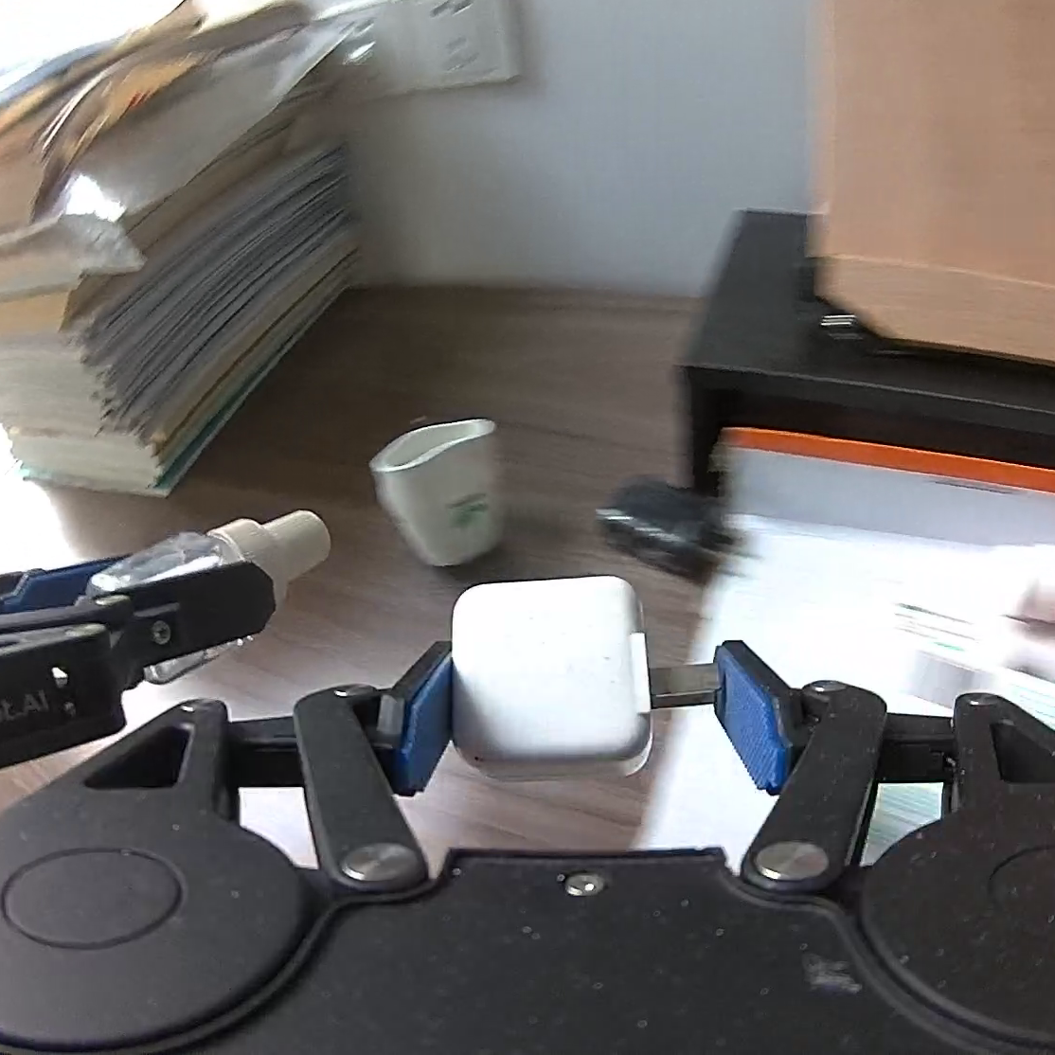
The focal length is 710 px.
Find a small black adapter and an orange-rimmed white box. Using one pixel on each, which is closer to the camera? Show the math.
Small black adapter: at (657, 530), depth: about 30.1 cm
Orange-rimmed white box: at (1008, 582), depth: about 24.7 cm
Compare the depths: 24.7 < 30.1
Closer to the camera: orange-rimmed white box
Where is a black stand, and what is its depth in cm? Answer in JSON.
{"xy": [960, 391], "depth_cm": 25.8}
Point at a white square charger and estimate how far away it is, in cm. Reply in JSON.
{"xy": [548, 691], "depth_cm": 12.4}
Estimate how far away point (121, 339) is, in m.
0.332
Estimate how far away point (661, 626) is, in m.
0.286
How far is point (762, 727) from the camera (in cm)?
9.7
